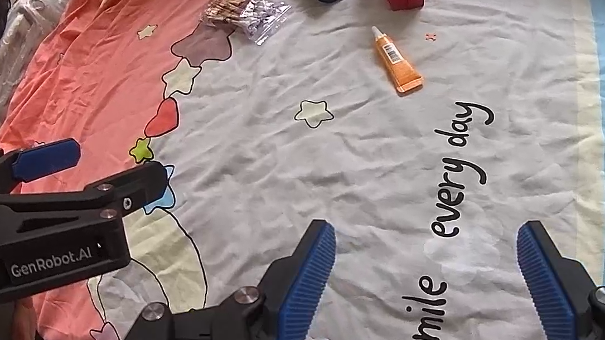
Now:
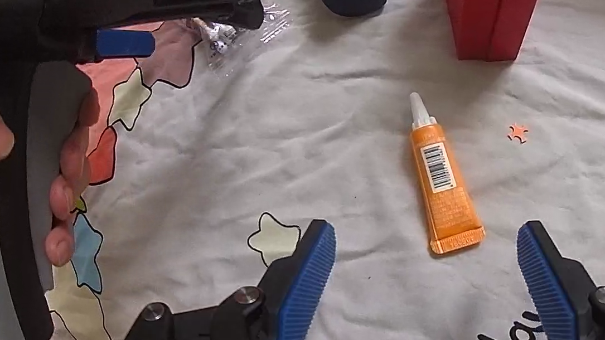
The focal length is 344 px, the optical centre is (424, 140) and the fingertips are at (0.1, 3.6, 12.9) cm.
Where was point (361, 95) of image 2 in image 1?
[344, 36]
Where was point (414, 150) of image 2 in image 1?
[378, 50]
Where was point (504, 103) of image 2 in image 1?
[421, 25]
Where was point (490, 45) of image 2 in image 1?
out of view
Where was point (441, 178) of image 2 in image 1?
[395, 57]
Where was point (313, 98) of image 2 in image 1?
[318, 43]
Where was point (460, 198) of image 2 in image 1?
[407, 64]
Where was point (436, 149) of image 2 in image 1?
[389, 45]
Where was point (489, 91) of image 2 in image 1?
[411, 21]
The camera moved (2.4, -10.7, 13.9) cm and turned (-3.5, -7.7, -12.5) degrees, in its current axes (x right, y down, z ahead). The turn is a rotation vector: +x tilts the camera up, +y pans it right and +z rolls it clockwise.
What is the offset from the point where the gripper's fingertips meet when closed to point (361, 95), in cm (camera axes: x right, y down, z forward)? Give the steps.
In image 1: (344, 36)
Lens distortion: too large to triangulate
Estimated depth ≈ 17.9 cm
Right of the camera = (x - centre x) · depth / focal length = (361 - 424) · 17.9 / 344 = -3.3 cm
Down from the camera = (y - centre y) · depth / focal length = (95 - 140) · 17.9 / 344 = -2.3 cm
Offset = (right, down, depth) - fingertips = (-3.3, -2.3, 17.9) - (0.1, 3.6, 12.9) = (-3.4, -5.9, 5.0) cm
Would the fingertips close on that exact spot? no
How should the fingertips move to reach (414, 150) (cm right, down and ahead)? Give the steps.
In image 1: (378, 50)
Lens distortion: small
With the camera's turn undone = (378, 50) rotated by (3.5, 7.7, 12.5) degrees = (447, 25)
Parallax in y = 25 - 150 = -125 px
Pixels from centre = 25 - 140 = -115 px
Depth = (focal length · move down - pixels from centre · move ahead) / parallax = (344 · (-10.7) - (-115) · 13.9) / (-125) = (-3680.8 - (-1598.5)) / (-125) = -2082.3 / (-125) = 16.7 cm
Right of the camera = (x - centre x) · depth / focal length = (414 - 424) · 16.7 / 344 = -0.5 cm
Down from the camera = (y - centre y) · depth / focal length = (150 - 140) · 16.7 / 344 = 0.5 cm
Offset = (right, down, depth) - fingertips = (-0.5, 0.5, 16.7) - (0.1, 3.6, 12.9) = (-0.6, -3.1, 3.8) cm
Would the fingertips close on that exact spot? no
